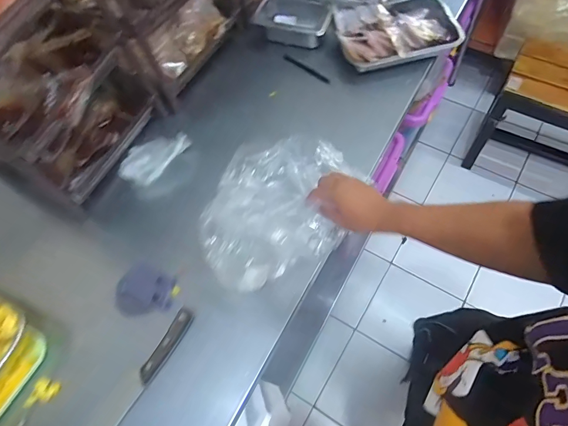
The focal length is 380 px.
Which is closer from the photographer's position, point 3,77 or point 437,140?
point 3,77

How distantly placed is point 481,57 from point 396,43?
121.5cm

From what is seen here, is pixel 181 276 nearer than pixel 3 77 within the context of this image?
No

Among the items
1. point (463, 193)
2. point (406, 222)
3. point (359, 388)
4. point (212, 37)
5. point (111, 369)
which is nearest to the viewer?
point (406, 222)

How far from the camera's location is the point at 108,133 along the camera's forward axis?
0.733 meters

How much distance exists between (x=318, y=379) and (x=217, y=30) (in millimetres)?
1091

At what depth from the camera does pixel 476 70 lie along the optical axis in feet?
5.594

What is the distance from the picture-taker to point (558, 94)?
3.879 feet

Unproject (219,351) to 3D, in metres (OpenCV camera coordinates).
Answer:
(-0.140, 0.303, 0.838)

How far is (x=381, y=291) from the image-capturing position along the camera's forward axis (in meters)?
1.397

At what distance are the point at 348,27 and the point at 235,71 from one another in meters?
0.266

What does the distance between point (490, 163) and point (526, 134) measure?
182 millimetres

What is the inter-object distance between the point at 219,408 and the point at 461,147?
141.3 cm

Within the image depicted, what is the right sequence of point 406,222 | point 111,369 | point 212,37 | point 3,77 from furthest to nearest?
point 212,37
point 111,369
point 3,77
point 406,222

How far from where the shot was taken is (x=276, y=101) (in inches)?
33.06

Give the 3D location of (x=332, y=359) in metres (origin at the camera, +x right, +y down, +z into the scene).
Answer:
(0.170, 0.508, 1.315)

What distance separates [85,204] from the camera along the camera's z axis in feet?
2.387

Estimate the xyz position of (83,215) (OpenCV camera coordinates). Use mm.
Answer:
(-376, 4, 731)

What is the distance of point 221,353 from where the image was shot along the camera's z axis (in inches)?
33.08

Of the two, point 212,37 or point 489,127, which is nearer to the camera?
point 212,37

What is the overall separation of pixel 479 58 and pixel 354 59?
1.271 m

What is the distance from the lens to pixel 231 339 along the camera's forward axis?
0.852m

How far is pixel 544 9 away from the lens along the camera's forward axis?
4.283ft
